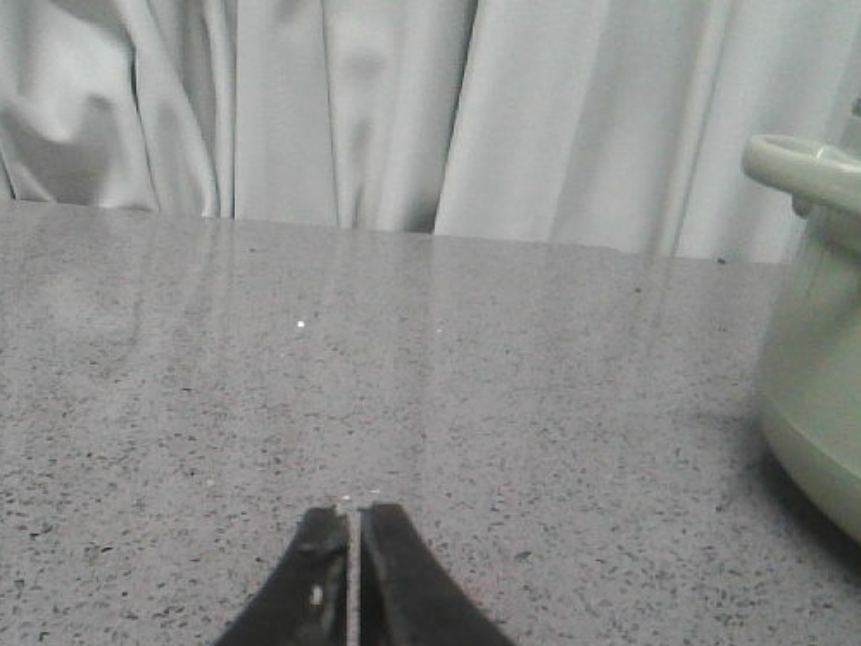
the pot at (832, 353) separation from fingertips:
0.214 metres.
